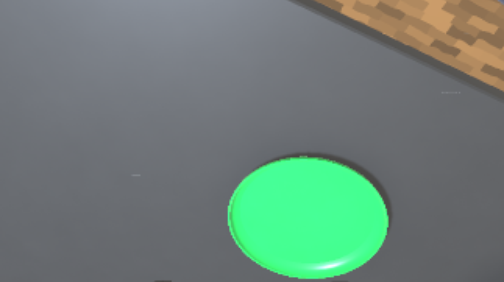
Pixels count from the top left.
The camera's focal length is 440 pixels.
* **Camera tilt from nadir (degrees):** 34°
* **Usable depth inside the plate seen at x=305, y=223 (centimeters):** 1.1 cm
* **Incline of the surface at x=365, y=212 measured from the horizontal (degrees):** 1°
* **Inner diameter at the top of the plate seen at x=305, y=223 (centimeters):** 14.6 cm
